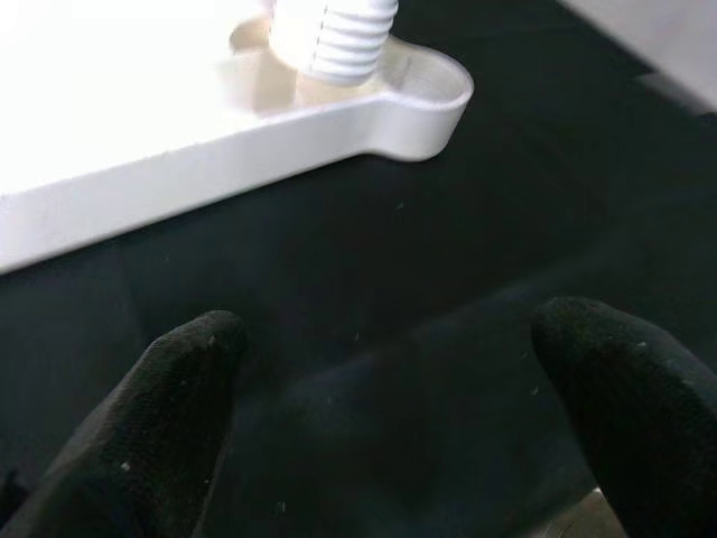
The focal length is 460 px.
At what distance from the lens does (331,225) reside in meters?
0.262

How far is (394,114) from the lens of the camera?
0.267 m

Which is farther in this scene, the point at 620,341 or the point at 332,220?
the point at 332,220

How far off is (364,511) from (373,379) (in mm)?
57

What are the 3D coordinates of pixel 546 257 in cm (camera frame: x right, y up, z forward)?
(11.2, 0.8, 28.3)

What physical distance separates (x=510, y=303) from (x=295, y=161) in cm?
14.5

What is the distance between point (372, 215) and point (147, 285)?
0.129 metres

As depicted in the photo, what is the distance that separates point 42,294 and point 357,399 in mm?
153

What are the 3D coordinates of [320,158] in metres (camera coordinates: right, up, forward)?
(-0.027, 0.066, 0.269)

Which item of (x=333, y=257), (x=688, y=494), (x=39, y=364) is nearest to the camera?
(x=688, y=494)

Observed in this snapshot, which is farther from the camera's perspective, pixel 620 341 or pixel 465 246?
pixel 465 246

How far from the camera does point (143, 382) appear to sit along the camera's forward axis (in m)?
0.071

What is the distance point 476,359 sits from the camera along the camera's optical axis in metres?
0.233

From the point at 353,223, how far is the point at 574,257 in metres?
0.142

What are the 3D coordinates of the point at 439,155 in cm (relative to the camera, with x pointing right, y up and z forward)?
(5.1, 8.0, 31.7)

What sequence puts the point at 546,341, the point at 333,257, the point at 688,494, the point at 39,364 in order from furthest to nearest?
the point at 333,257 → the point at 39,364 → the point at 546,341 → the point at 688,494

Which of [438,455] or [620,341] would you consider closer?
[620,341]

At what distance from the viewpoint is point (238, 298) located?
0.226 m

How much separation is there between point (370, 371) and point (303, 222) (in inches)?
3.69

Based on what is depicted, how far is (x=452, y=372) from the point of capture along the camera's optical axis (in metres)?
0.227

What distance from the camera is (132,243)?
0.231m

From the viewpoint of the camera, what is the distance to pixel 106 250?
226 mm

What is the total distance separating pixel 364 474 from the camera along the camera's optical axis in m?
0.193
